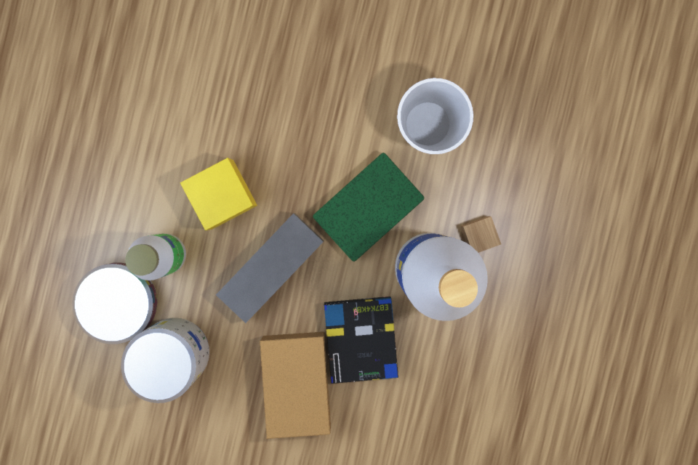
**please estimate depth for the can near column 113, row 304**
111.7 cm

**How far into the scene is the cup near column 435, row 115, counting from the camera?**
114.3 cm

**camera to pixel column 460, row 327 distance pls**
115.3 cm

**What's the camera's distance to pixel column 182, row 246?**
113.4 cm

